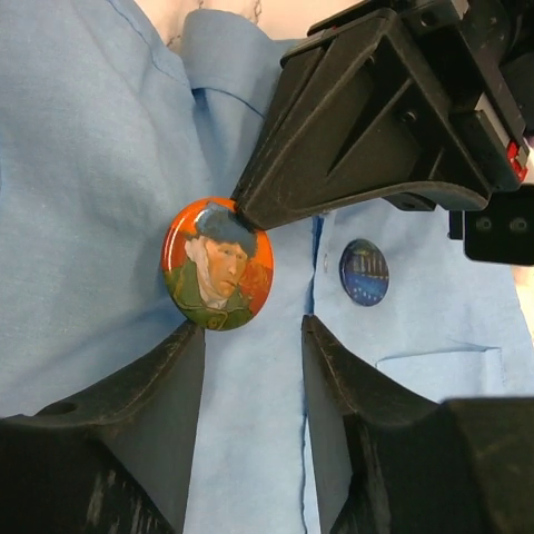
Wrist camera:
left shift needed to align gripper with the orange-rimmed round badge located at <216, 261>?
Yes.
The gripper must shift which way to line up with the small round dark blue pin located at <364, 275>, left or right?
right
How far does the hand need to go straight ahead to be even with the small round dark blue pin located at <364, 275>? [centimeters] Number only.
9.9
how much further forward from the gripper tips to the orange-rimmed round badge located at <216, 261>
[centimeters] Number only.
1.1
